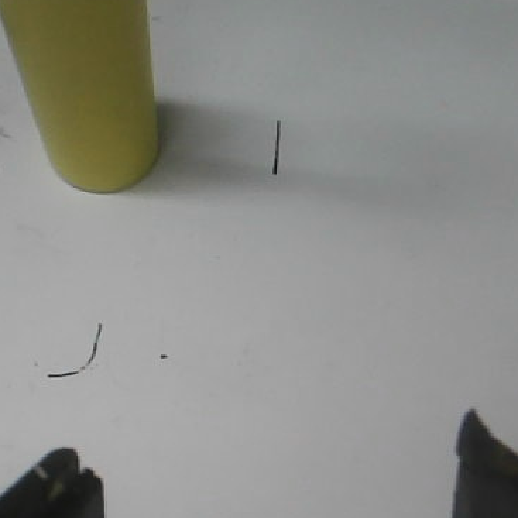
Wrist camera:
Q: How far in front of the tool tip does the bottle sit along the gripper's axis, ignoring sideways offset?
A: ~0.21 meters
Q: The bottle is on the left or the right of the end effector?
A: left
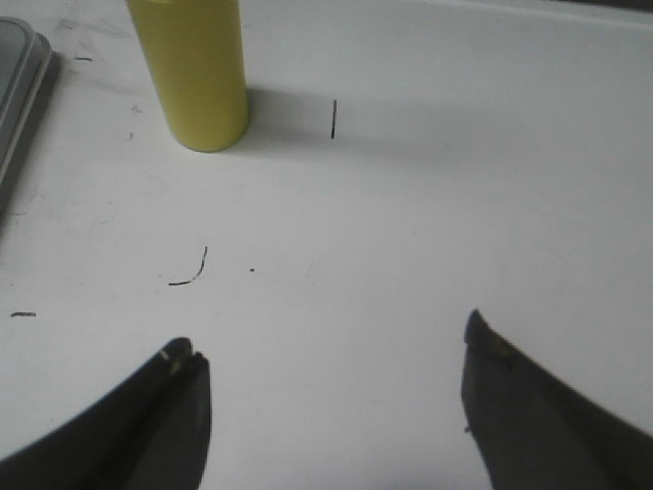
Q: How far in front of the tool tip does the bottle sit along the gripper's axis, ignoring sideways offset?
A: ~0.21 meters
Q: The bottle is on the left or the right of the end effector?
A: left
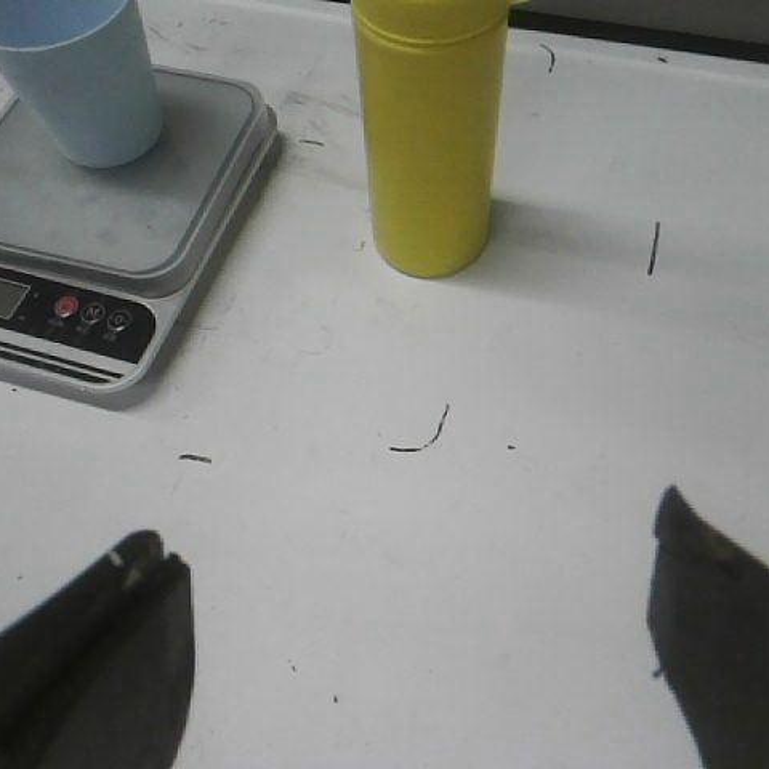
Q: How far in front of the tool tip does the bottle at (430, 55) sit along the gripper's axis, ignoring sideways offset?
A: ~0.23 meters
Q: The cup at (74, 60) is on the left or the right of the end effector?
A: left
